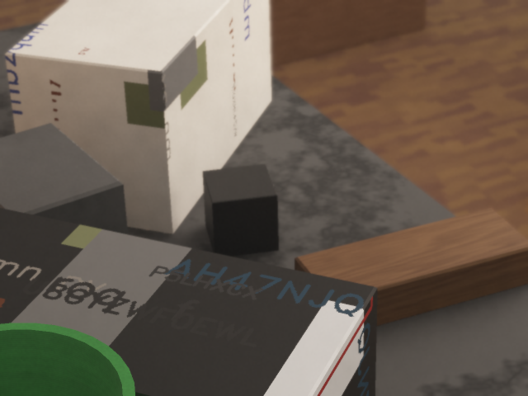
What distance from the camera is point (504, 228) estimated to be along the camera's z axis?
20.24 inches

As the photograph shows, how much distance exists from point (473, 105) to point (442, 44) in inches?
11.44

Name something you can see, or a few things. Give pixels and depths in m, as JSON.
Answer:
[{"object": "box", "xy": [148, 91], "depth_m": 0.517}]

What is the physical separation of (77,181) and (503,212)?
1.833 metres

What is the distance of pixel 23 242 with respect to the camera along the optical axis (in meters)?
0.409

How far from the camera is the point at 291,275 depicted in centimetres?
38.9

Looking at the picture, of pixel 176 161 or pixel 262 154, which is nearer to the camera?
pixel 176 161

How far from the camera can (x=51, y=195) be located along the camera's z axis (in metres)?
0.454

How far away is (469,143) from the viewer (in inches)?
96.41

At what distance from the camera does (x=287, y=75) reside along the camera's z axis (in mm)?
2720

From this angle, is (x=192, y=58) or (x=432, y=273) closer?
(x=432, y=273)

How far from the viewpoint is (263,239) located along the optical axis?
0.532 m

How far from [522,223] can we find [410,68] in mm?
629

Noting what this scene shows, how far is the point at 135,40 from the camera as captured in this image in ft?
1.762

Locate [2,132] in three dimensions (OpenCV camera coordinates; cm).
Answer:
(-12.5, -3.1, 63.3)

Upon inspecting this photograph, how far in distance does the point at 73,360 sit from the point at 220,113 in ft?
0.847

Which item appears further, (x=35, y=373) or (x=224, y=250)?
(x=224, y=250)

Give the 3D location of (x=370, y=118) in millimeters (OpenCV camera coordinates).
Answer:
(204, -153, 2545)
